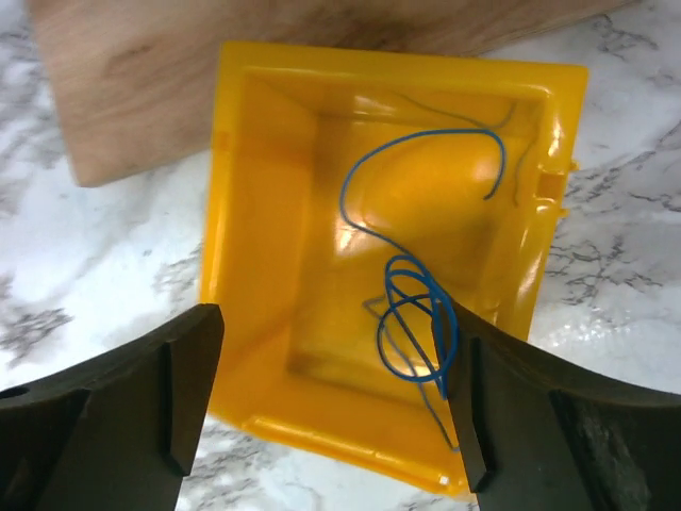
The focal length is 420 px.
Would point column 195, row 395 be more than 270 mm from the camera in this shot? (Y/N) N
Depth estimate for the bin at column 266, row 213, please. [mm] About 182 mm
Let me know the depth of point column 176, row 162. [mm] About 244 mm
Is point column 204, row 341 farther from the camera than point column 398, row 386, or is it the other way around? Point column 398, row 386
